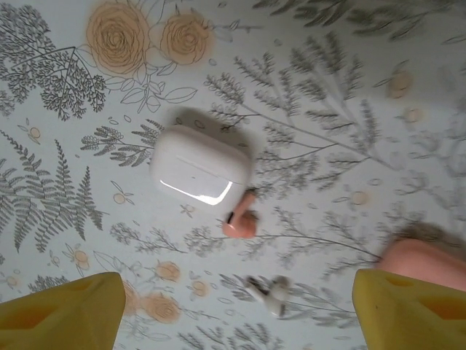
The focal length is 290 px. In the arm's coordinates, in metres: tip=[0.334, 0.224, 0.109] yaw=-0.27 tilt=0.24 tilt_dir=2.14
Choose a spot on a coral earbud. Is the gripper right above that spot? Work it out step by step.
Coral earbud: pixel (241, 218)
Going straight down, the gripper lands at: (262, 190)
Gap right in the image ≈ -0.013 m
Gap up in the image ≈ -0.017 m
Image right, in the arm's axes = (cos(yaw), sin(yaw)) = (cos(-0.27), sin(-0.27)) = (0.964, -0.267)
Image up, in the arm's axes = (-sin(yaw), cos(yaw)) = (0.267, 0.964)
Move = gap right × image right + gap up × image up = -0.013 × (0.964, -0.267) + (-0.017) × (0.267, 0.964) = (-0.017, -0.013) m
New position = tip + move = (0.334, 0.224) + (-0.017, -0.013) = (0.317, 0.211) m
Distance to move = √((-0.017)² + (-0.013)²) = 0.021 m
Lined up (within 0.02 m)? 0.021 ≥ 0.02, so no
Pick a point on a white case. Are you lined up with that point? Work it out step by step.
White case: pixel (200, 169)
Going straight down, the gripper lands at: (262, 190)
Gap right in the image ≈ -0.034 m
Gap up in the image ≈ 0.018 m
Image right, in the arm's axes = (cos(yaw), sin(yaw)) = (cos(-0.27), sin(-0.27)) = (0.964, -0.267)
Image up, in the arm's axes = (-sin(yaw), cos(yaw)) = (0.267, 0.964)
Move = gap right × image right + gap up × image up = -0.034 × (0.964, -0.267) + 0.018 × (0.267, 0.964) = (-0.028, 0.026) m
New position = tip + move = (0.334, 0.224) + (-0.028, 0.026) = (0.306, 0.250) m
Distance to move = √((-0.028)² + 0.026²) = 0.038 m
Lined up (within 0.02 m)? 0.038 ≥ 0.02, so no
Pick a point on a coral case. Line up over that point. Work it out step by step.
Coral case: pixel (423, 255)
Going straight down, the gripper lands at: (262, 190)
Gap right in the image ≈ 0.094 m
Gap up in the image ≈ -0.031 m
Image right, in the arm's axes = (cos(yaw), sin(yaw)) = (cos(-0.27), sin(-0.27)) = (0.964, -0.267)
Image up, in the arm's axes = (-sin(yaw), cos(yaw)) = (0.267, 0.964)
Move = gap right × image right + gap up × image up = 0.094 × (0.964, -0.267) + (-0.031) × (0.267, 0.964) = (0.082, -0.055) m
New position = tip + move = (0.334, 0.224) + (0.082, -0.055) = (0.416, 0.169) m
Distance to move = √(0.082² + (-0.055)²) = 0.099 m
Lined up already (within 0.02 m)? 0.099 ≥ 0.02, so no
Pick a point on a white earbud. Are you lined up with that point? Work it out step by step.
White earbud: pixel (268, 295)
Going straight down, the gripper lands at: (262, 190)
Gap right in the image ≈ 0.005 m
Gap up in the image ≈ -0.082 m
Image right, in the arm's axes = (cos(yaw), sin(yaw)) = (cos(-0.27), sin(-0.27)) = (0.964, -0.267)
Image up, in the arm's axes = (-sin(yaw), cos(yaw)) = (0.267, 0.964)
Move = gap right × image right + gap up × image up = 0.005 × (0.964, -0.267) + (-0.082) × (0.267, 0.964) = (-0.017, -0.080) m
New position = tip + move = (0.334, 0.224) + (-0.017, -0.080) = (0.317, 0.144) m
Distance to move = √((-0.017)² + (-0.080)²) = 0.082 m
Lined up (within 0.02 m)? 0.082 ≥ 0.02, so no
